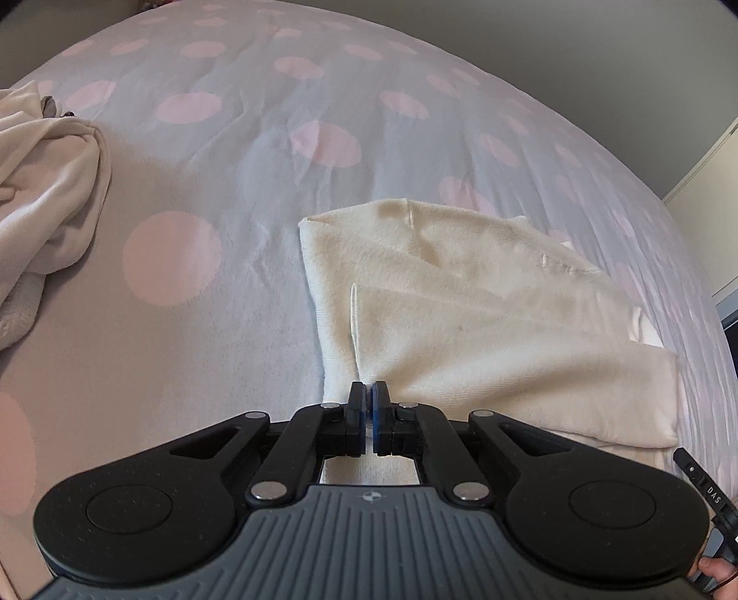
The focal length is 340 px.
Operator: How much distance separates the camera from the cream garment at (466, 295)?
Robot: 0.238 meters
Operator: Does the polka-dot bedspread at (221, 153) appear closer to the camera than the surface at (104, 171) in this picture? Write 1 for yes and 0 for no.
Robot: 0
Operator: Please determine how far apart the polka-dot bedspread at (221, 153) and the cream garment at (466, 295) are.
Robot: 0.230 meters
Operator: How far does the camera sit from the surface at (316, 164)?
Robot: 0.279 meters
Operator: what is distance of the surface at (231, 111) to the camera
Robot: 0.284 meters
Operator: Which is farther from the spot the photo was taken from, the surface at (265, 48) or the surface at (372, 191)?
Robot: the surface at (265, 48)
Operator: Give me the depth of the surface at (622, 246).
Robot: 0.451 meters
